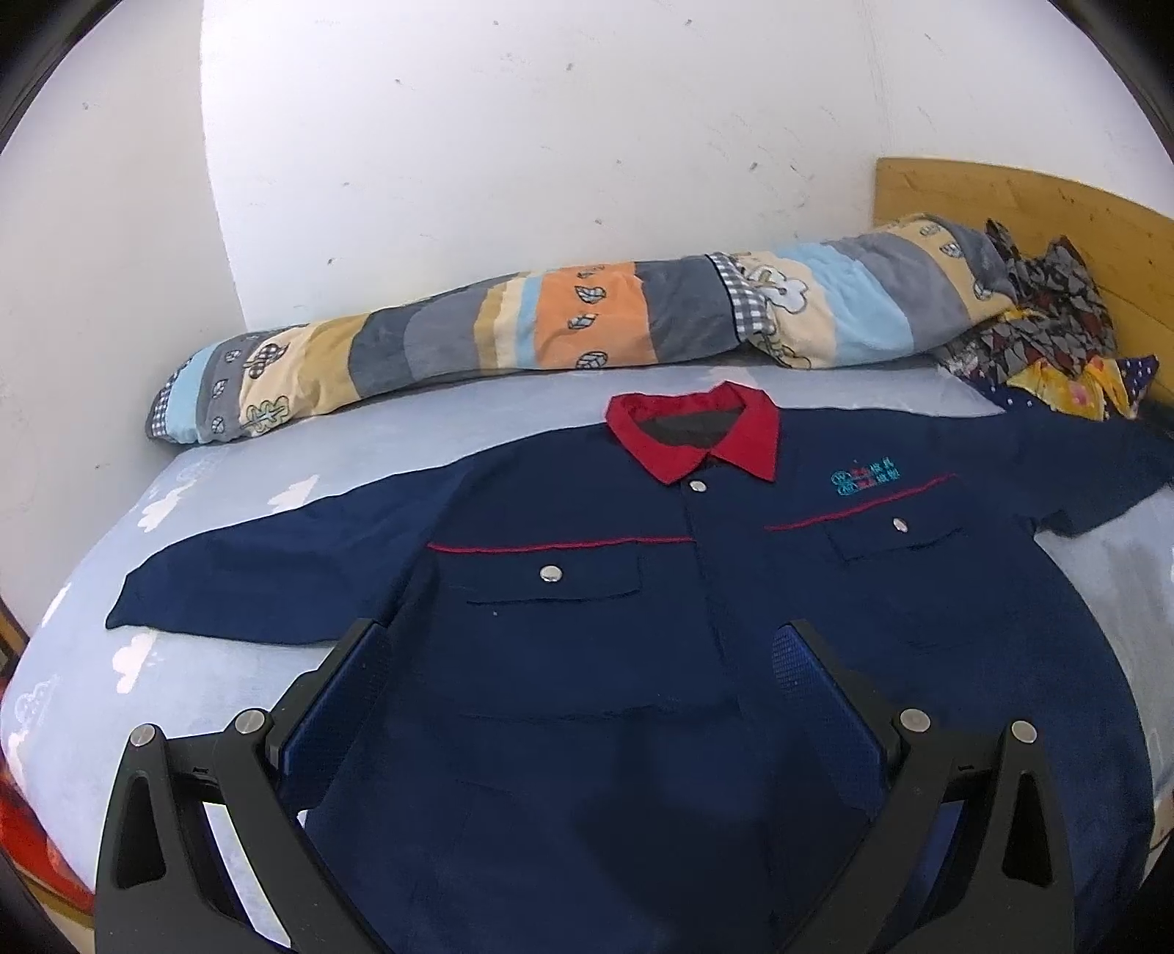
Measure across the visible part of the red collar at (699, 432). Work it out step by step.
Physical span ~ 16.9 cm
Opposite edges: (614, 435), (779, 430)
Span in the image = sqrt((779 - 614)**2 + (435 - 430)**2) = 165 px
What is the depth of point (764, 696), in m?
0.216
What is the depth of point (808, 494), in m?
0.348
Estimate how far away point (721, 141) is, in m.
0.874
